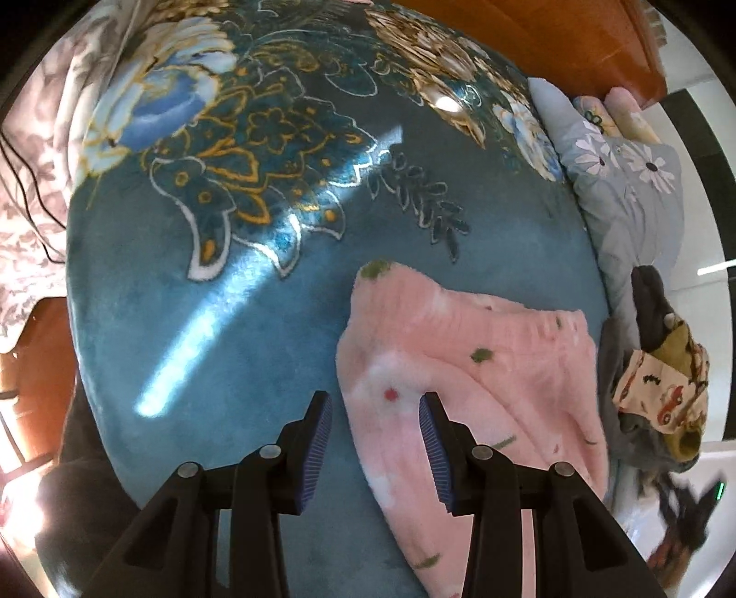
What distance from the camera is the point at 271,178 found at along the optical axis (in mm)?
142

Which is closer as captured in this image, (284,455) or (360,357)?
(284,455)

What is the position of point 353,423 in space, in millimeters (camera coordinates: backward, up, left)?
(-136, -51, 9)

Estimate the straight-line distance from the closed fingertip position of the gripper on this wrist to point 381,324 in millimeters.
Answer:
34

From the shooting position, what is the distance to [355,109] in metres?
0.184

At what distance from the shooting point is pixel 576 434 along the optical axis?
19.6cm

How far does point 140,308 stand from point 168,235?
40mm

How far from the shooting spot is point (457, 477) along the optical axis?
0.066 meters

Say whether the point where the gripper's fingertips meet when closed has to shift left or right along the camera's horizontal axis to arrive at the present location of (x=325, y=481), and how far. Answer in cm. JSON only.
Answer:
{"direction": "left", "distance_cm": 2.5}

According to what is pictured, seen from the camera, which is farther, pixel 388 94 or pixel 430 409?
pixel 388 94

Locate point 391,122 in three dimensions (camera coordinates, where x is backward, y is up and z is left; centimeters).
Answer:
(-20.0, 17.3, -1.7)

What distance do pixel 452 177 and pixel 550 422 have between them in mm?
224

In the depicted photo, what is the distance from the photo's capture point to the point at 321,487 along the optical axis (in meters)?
0.135

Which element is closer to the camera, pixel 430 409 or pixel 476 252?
pixel 430 409

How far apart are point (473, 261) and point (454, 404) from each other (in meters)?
0.124

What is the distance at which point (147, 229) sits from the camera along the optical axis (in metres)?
0.108

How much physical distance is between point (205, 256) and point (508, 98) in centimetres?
54.5

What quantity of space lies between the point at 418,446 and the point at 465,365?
5.1 centimetres

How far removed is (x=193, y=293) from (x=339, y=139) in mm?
143

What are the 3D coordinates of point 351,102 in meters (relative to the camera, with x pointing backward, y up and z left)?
(-0.184, 0.185, 0.017)

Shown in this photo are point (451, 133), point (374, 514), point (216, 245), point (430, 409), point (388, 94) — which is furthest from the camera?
point (451, 133)

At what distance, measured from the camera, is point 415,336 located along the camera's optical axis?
0.136 m

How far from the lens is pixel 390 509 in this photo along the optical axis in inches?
5.42

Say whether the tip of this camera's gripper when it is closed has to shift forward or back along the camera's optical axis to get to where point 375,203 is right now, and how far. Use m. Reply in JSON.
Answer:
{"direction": "forward", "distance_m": 0.045}

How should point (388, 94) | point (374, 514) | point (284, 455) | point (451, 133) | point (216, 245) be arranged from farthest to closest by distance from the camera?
point (451, 133), point (388, 94), point (374, 514), point (216, 245), point (284, 455)

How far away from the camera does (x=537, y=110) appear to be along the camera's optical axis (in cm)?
39.1

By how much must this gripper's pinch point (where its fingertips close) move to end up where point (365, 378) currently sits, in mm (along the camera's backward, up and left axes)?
(-2, 8, 3)
